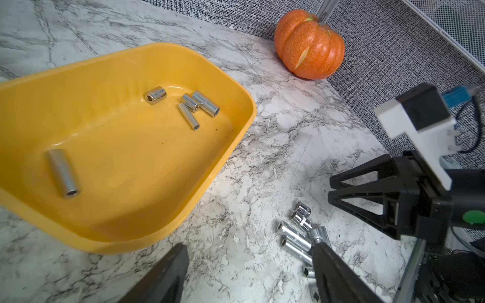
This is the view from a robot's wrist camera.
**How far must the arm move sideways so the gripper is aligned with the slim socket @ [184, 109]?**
For the slim socket @ [184, 109]: 3.6 in to the left.

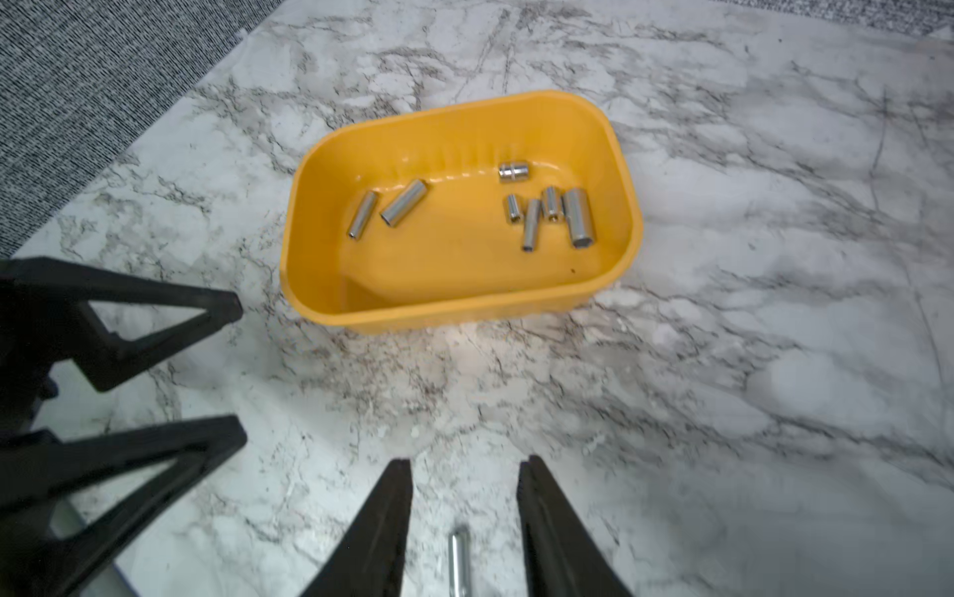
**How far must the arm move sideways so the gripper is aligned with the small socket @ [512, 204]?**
For the small socket @ [512, 204]: 1.5 in to the right.

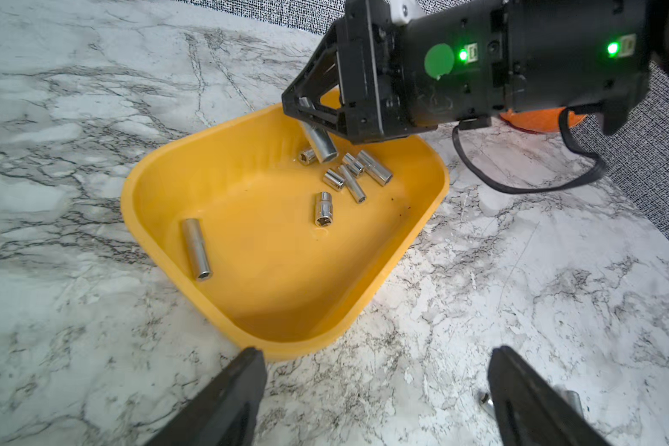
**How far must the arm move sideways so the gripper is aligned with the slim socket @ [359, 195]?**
For the slim socket @ [359, 195]: 0.5 in to the left.

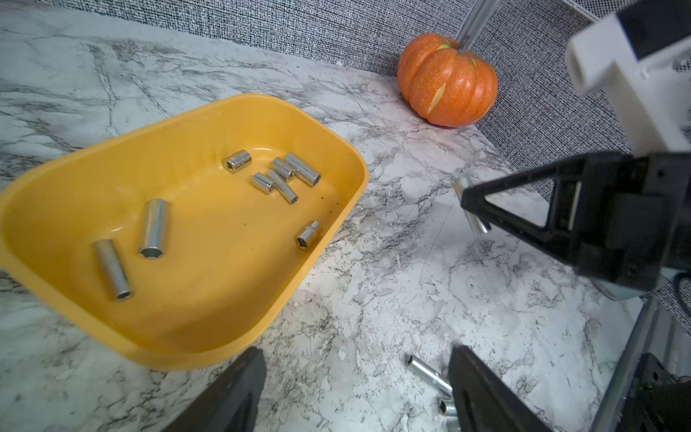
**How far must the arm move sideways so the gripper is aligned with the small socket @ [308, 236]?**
For the small socket @ [308, 236]: 1.7 in to the left.

